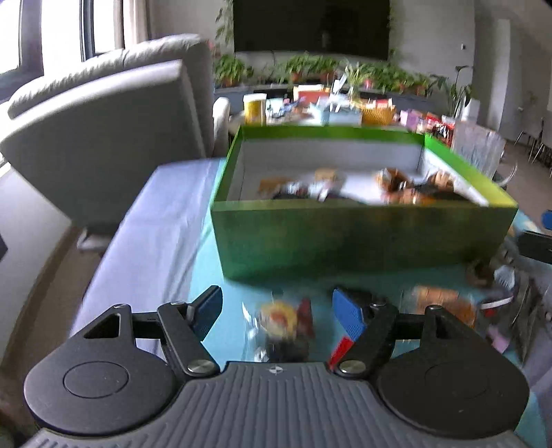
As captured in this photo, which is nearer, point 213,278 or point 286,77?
point 213,278

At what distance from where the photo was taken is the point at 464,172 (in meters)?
0.244

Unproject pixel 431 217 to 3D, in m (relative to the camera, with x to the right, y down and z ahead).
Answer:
(0.117, -0.010, 0.169)

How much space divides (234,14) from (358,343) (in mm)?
2638

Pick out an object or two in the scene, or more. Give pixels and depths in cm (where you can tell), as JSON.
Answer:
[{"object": "green cardboard box", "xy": [345, 238], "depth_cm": 17.9}, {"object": "glass worktop", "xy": [230, 330]}]

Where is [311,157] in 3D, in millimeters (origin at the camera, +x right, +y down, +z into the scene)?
(50, -103, 349)

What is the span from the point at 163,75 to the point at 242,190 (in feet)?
0.935

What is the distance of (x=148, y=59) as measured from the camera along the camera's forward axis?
0.409 m

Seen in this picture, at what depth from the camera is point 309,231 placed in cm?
17.4

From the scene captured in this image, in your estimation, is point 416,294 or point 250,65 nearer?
point 416,294

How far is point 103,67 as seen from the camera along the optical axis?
1.251 ft

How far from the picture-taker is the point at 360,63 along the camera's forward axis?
213.7cm

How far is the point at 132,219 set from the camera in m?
0.270

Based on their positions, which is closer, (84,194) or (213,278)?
(213,278)

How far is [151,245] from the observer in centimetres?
23.5

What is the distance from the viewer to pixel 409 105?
2285 millimetres

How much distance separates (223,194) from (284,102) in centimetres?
101.1

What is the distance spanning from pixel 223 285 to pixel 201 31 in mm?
2557
